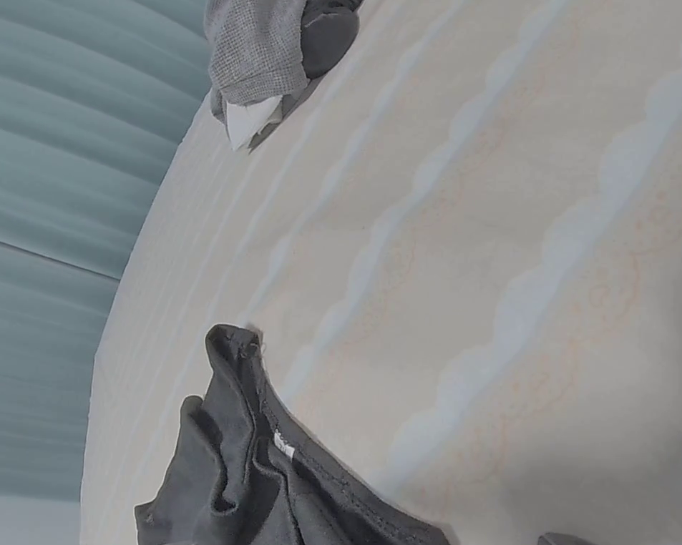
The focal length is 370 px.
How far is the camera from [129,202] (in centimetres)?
139.2

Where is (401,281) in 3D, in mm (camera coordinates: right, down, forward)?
(24, 3, 148)

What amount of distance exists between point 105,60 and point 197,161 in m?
0.946

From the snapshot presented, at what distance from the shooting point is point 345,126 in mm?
240

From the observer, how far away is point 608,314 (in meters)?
0.083

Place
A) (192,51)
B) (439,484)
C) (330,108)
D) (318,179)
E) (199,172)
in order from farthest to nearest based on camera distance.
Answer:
1. (192,51)
2. (199,172)
3. (330,108)
4. (318,179)
5. (439,484)

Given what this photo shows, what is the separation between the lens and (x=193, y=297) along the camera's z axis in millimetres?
369

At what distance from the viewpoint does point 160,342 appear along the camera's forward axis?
1.402 feet

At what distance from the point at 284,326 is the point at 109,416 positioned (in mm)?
661

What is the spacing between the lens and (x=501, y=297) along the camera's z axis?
0.110 meters

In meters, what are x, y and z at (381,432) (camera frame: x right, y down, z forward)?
(0.015, 0.058, 0.126)

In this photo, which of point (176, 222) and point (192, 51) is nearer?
point (176, 222)

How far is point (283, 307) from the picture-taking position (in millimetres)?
214

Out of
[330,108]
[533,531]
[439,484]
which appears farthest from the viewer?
[330,108]

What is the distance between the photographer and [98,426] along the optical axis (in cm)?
74.4

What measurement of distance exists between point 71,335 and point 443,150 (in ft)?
6.072

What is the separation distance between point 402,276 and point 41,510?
2.757 m

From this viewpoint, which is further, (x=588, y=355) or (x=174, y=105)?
(x=174, y=105)

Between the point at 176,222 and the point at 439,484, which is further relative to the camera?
the point at 176,222

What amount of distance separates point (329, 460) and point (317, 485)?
0.53 inches

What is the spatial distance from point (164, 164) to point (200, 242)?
1.177m

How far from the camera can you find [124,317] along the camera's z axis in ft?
2.721

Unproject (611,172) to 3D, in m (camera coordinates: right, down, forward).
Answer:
(0.080, -0.034, 0.097)
